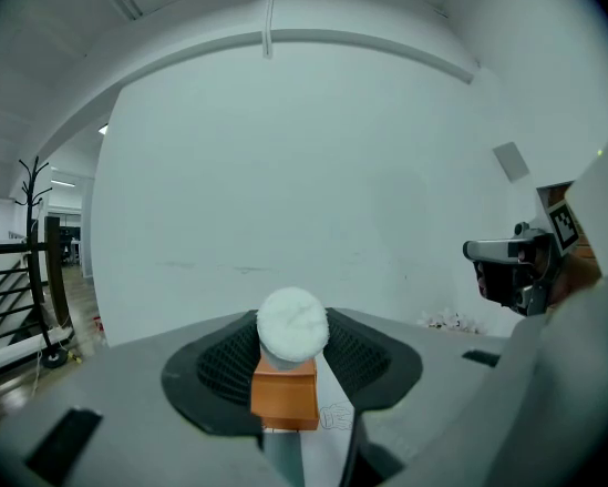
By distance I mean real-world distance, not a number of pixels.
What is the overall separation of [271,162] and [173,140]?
0.47 m

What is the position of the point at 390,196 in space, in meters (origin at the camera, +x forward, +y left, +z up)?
(0.565, -0.316, 0.164)

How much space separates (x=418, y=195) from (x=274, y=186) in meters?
0.54

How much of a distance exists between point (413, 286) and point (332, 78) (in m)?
0.92

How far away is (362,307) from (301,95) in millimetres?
846

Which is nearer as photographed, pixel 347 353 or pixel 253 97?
pixel 347 353

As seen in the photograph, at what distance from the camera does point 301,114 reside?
20.85 inches

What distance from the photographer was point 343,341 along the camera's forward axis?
78mm

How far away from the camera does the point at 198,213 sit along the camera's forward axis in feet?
1.77

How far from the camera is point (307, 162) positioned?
1.783 ft

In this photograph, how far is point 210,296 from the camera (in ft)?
1.83

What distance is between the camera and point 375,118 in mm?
543

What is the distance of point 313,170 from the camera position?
54.6 cm

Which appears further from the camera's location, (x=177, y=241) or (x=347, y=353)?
(x=177, y=241)

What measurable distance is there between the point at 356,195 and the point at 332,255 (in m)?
0.22

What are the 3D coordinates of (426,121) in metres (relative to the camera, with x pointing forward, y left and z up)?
(0.554, -0.566, 0.529)

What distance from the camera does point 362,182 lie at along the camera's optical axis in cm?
55.6

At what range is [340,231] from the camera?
22.20 inches

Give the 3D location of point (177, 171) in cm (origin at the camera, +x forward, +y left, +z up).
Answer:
(52.2, 50.0, 28.2)

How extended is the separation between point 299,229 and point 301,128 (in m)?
0.38

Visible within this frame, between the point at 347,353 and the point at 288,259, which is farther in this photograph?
the point at 288,259
